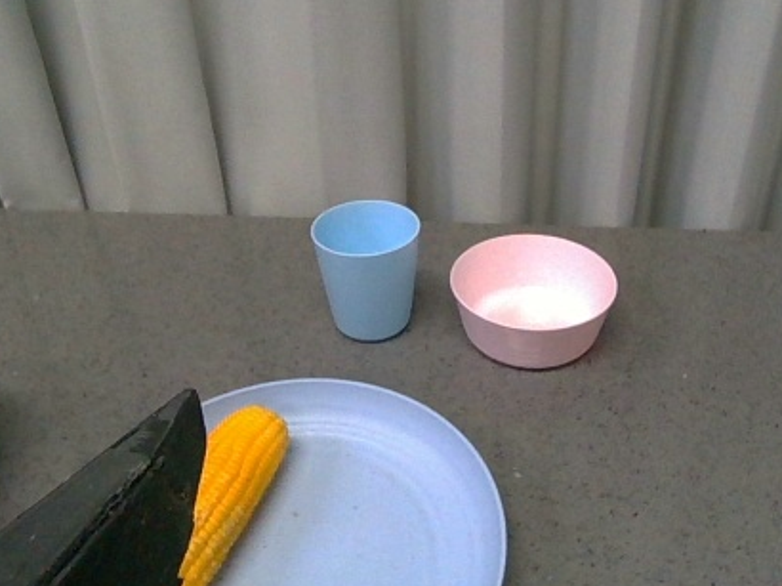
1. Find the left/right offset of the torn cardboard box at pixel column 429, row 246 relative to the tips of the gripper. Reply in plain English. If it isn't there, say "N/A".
N/A
2. Are my fingertips within 72 cm of the corn at pixel column 218, row 504? If it isn't there, say "N/A".
Yep
